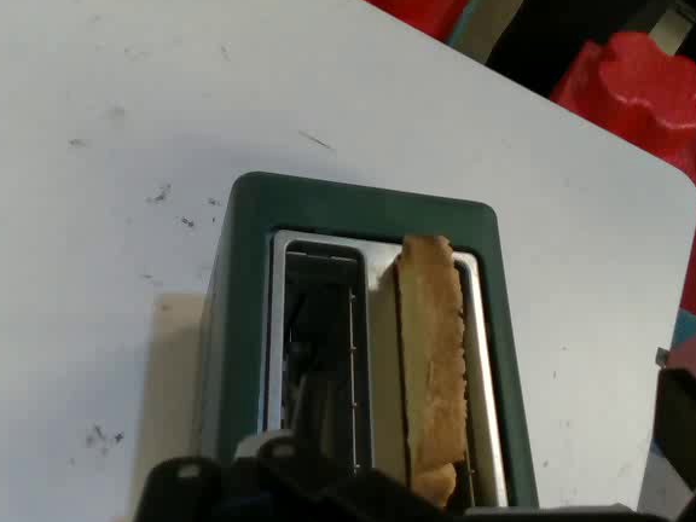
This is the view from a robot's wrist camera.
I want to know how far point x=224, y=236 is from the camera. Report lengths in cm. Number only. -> 33.8
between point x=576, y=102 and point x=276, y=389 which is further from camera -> point x=576, y=102
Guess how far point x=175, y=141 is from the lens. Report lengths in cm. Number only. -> 52.2
